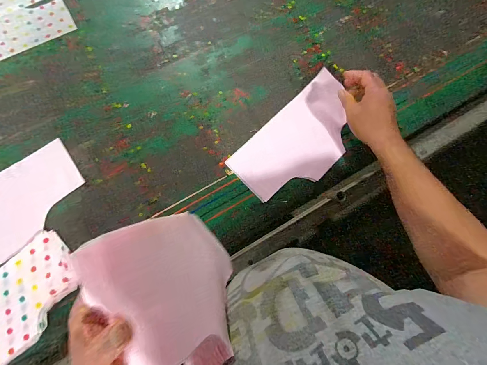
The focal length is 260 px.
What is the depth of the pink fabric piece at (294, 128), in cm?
56.0
